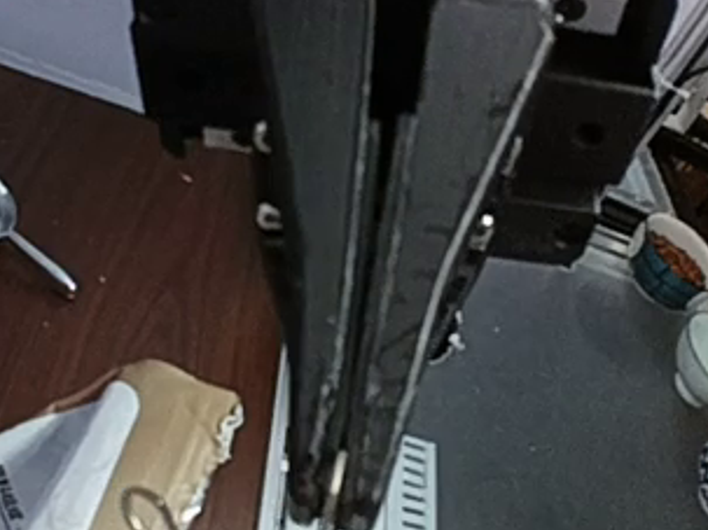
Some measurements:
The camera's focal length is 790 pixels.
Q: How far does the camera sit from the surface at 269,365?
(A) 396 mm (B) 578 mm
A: B
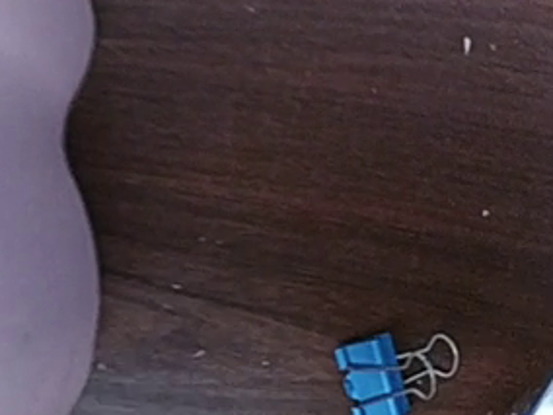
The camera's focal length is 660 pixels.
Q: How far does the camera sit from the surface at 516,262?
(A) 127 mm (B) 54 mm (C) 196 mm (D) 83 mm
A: C
